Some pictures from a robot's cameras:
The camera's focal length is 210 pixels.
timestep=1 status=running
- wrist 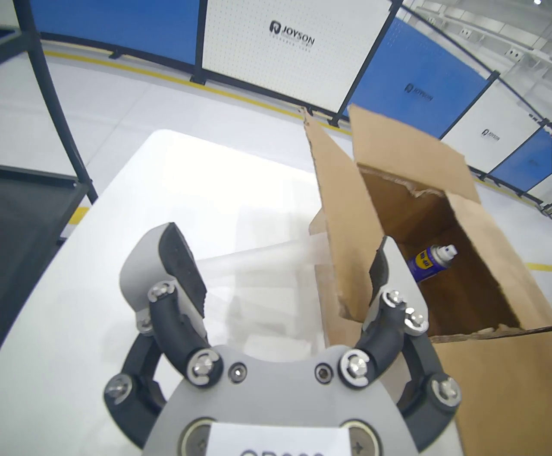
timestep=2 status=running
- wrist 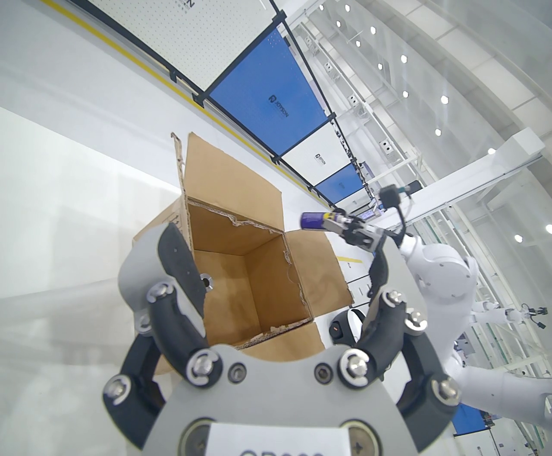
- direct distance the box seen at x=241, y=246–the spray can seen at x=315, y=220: 0.7ft
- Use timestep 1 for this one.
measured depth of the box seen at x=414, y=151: 1.2ft
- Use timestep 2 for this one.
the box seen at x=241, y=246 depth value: 1.8ft
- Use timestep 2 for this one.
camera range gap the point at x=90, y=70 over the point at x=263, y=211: 2.4ft
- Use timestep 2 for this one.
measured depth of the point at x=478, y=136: 14.4ft
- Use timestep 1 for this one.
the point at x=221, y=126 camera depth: 5.5ft
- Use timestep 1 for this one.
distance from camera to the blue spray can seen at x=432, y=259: 1.1ft
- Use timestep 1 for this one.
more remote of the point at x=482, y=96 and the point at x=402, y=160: the point at x=482, y=96
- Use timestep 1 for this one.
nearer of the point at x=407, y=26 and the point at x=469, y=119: the point at x=407, y=26
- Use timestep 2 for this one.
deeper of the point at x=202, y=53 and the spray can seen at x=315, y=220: the point at x=202, y=53
